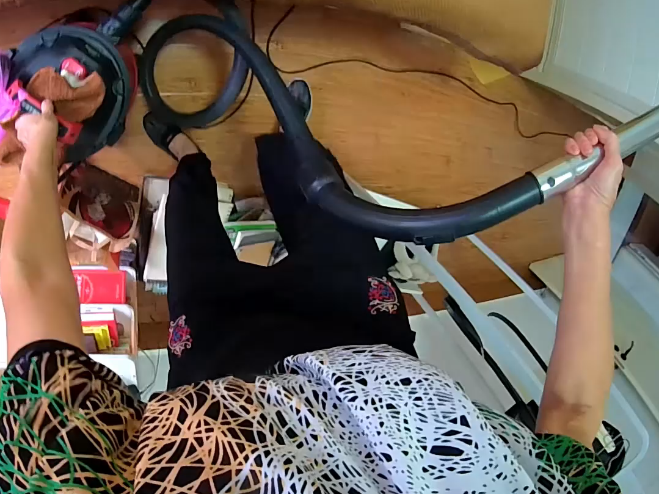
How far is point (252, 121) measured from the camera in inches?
43.40

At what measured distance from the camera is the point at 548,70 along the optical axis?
1325 mm

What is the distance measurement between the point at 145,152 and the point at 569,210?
1.153 metres

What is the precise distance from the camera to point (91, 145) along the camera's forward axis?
0.654 metres

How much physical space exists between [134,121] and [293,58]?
532 millimetres

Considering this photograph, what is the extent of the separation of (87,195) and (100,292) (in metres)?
0.314

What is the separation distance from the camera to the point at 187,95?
3.172 ft

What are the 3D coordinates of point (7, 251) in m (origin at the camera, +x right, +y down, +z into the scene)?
(-0.307, 0.001, 0.262)

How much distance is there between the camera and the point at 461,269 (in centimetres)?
192.1

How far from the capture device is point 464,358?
1.447 meters

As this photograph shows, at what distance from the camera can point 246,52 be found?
63.2 centimetres

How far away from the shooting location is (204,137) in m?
1.117

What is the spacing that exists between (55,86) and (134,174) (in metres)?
0.637

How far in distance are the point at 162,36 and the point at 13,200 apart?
25.53 inches

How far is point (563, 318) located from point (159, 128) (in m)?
1.050

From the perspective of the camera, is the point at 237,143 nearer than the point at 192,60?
No

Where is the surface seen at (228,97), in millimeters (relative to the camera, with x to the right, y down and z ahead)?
(-220, -347, 789)

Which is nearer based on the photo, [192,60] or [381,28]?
[192,60]

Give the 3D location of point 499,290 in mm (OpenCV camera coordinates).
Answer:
(1098, 258, 2208)

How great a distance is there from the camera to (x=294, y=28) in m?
1.006
